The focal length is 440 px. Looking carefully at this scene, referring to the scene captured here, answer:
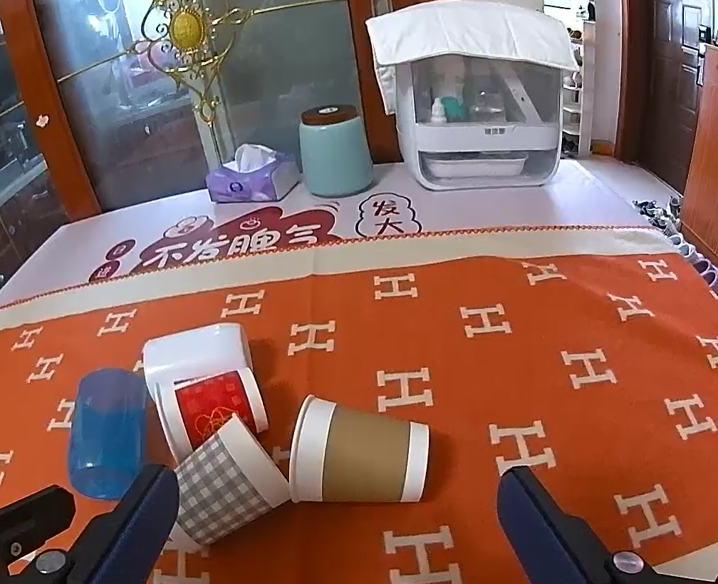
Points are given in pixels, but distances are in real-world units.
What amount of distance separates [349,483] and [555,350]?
246mm

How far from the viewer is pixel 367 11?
2.237ft

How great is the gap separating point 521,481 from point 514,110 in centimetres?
65.0

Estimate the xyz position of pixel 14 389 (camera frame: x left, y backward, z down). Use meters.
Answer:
(0.443, -0.423, 0.108)

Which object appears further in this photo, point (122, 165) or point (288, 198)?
point (122, 165)

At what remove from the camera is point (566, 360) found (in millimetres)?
378

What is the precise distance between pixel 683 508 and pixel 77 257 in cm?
93.4

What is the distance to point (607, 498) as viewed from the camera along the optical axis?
262 mm

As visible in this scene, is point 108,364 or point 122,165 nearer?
point 108,364

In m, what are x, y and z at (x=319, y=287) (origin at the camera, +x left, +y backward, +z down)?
(0.046, -0.508, -0.005)

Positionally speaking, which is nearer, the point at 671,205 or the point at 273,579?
the point at 273,579

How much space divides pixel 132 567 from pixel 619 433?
1.185 ft

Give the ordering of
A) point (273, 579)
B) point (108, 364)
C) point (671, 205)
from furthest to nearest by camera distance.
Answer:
point (671, 205)
point (108, 364)
point (273, 579)

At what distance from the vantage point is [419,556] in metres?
0.25

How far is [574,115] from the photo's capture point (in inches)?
115.64

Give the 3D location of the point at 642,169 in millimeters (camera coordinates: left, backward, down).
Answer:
(-2203, -2813, -1040)

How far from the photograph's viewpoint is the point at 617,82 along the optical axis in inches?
106.87

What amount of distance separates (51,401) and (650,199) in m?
3.10

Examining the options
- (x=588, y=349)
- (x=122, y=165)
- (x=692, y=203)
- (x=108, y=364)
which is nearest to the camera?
(x=588, y=349)

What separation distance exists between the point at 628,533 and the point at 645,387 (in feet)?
0.50

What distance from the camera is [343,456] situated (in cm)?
25.5

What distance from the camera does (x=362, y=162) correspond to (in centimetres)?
70.0

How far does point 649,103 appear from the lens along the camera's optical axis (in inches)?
102.73
